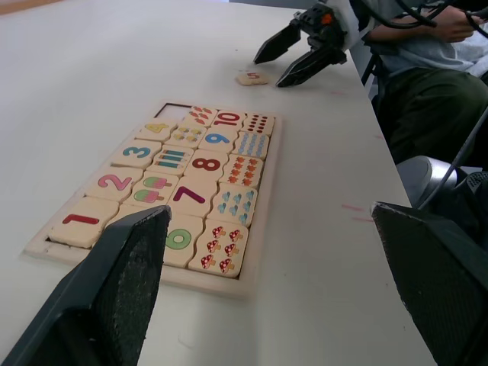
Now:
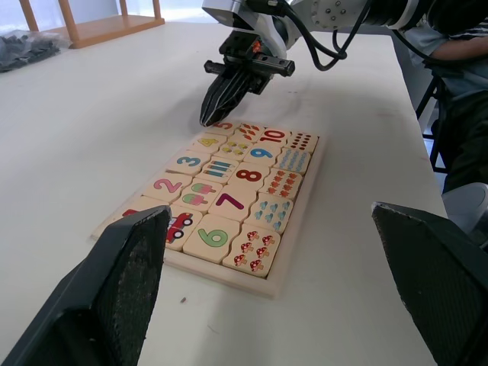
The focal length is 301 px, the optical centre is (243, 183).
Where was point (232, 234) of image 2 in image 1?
[196, 232]
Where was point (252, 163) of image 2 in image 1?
[209, 150]
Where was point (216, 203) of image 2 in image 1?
[174, 199]
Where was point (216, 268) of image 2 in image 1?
[182, 274]
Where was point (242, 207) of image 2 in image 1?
[203, 200]
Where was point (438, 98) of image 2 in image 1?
[377, 75]
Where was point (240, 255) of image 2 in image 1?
[207, 255]
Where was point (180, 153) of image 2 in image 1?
[125, 143]
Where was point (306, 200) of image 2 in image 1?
[270, 187]
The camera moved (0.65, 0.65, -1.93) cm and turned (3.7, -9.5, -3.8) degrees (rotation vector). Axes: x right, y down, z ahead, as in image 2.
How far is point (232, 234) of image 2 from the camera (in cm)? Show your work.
In image 1: (196, 232)
Lens distortion: small
Corrected for the turn = (196, 232) rotated by (-3.7, 9.5, 3.8) degrees = (242, 250)
Parallax in y = 250 - 234 = 16 px
Pixels from centre = 250 - 183 = 67 px
Depth = (focal length × move down - pixels from centre × move ahead) / parallax = (301 × 0.65 - 67 × (-1.93)) / 16 = (195.65 - (-129.31)) / 16 = 324.96 / 16 = 20.3 cm
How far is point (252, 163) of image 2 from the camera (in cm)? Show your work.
In image 1: (209, 150)
Lens distortion: small
Corrected for the turn = (209, 150) rotated by (-3.7, 9.5, 3.8) degrees = (261, 169)
Parallax in x = 261 - 252 = 9 px, too small to triangulate
Depth by eye ≈ 27.2 cm
